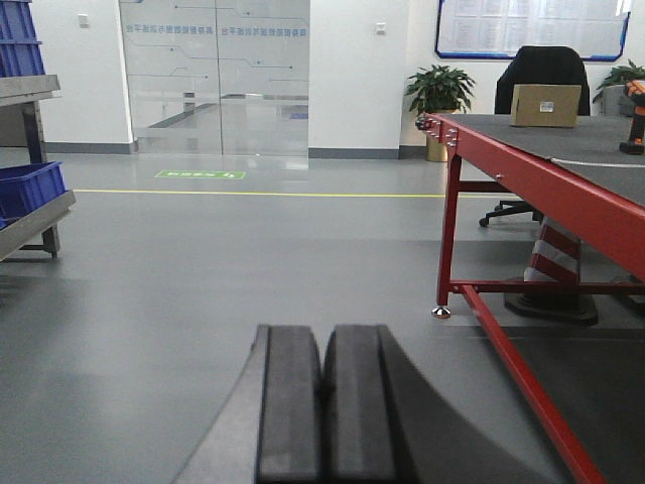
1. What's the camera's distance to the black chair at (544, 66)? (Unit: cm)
Approx. 311 centimetres.
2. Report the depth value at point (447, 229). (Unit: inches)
Approx. 77 inches.
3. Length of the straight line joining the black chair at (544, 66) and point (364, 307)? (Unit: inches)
Approx. 82 inches.
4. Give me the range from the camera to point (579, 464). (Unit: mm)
Approx. 1103 millimetres.
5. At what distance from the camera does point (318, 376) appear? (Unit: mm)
Approx. 96 millimetres.
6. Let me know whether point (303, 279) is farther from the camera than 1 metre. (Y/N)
Y.
